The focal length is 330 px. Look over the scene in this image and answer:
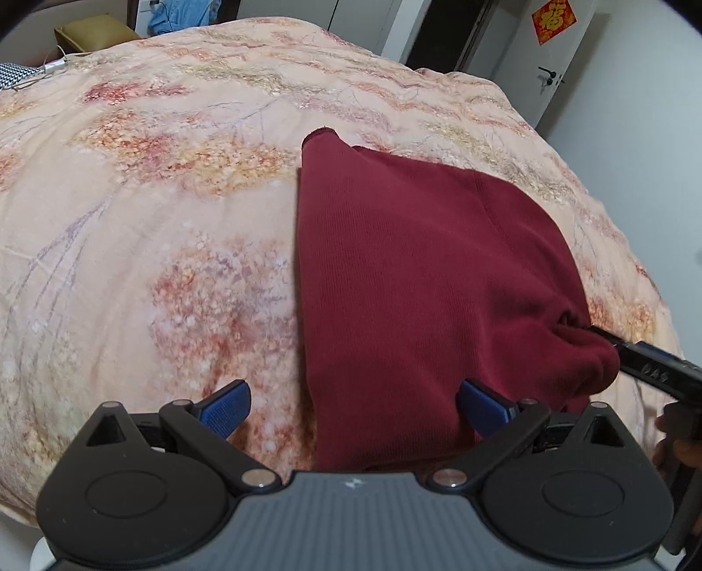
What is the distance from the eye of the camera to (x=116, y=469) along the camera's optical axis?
50mm

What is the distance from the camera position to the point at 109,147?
225mm

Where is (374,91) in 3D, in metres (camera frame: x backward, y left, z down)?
(-0.606, -0.036, -0.466)

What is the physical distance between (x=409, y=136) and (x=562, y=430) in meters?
0.475

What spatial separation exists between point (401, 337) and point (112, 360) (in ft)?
0.523

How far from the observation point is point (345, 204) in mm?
203

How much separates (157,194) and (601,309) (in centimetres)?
47.7

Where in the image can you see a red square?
(553, 20)

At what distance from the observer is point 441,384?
14.9cm

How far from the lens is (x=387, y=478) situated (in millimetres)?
60

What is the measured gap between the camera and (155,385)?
0.484ft

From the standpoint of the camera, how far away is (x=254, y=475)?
6.1 centimetres

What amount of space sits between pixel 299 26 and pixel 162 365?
1.638 meters

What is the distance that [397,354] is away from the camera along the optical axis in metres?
0.152

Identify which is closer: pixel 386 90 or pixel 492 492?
pixel 492 492

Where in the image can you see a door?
(553,66)

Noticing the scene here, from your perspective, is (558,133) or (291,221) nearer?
(291,221)

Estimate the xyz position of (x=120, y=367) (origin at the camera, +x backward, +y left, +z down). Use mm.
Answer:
(-143, 131, 35)

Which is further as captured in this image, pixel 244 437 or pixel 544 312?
pixel 544 312
